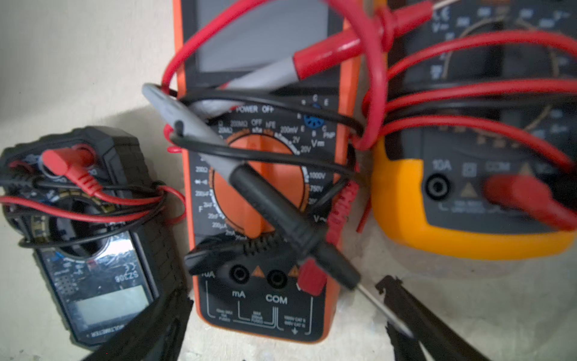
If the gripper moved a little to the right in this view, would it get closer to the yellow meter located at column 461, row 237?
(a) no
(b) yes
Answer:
(b) yes
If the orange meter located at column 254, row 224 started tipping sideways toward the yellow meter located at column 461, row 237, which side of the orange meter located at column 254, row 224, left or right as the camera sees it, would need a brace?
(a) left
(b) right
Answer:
(b) right
